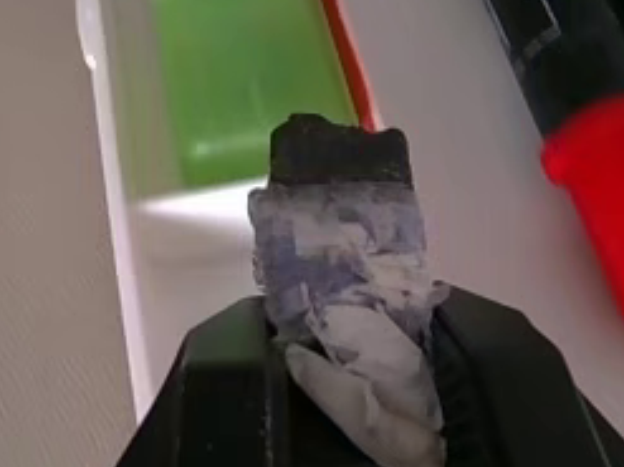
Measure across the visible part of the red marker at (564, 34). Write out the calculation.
Actual size ≈ 1.7 cm
Opposite edges: (511, 62), (610, 11)
Size in the image = √((610 - 511)² + (62 - 11)²) = 111 px
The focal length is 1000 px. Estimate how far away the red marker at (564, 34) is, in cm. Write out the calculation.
Depth = focal length × actual size / size in the image = 1000 × 1.7 / 111 = 15.3 cm
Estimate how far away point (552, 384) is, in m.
0.074
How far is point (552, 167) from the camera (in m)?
0.153
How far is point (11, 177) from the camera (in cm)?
17.5
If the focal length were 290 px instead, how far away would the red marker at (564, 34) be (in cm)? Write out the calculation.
Depth = focal length × actual size / size in the image = 290 × 1.7 / 111 = 4.4 cm
